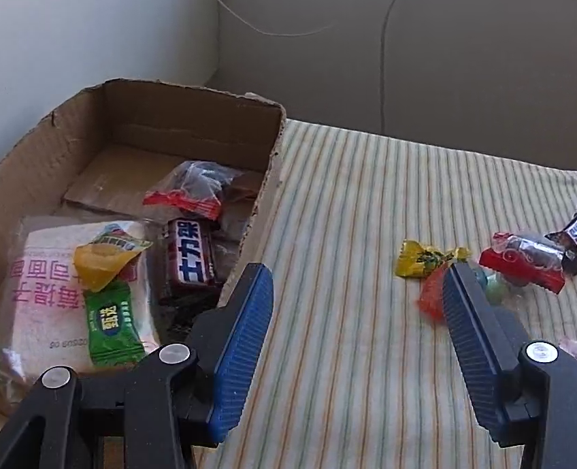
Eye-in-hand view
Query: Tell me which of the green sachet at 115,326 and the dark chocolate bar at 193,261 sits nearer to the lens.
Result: The green sachet
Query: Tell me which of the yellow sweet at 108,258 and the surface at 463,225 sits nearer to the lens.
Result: The yellow sweet at 108,258
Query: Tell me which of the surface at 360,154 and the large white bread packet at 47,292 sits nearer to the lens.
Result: The large white bread packet at 47,292
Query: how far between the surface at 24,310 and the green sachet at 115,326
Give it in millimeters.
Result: Approximately 53 mm
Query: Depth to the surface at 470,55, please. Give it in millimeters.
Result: Approximately 594 mm
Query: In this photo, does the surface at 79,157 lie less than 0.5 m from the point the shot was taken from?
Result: Yes
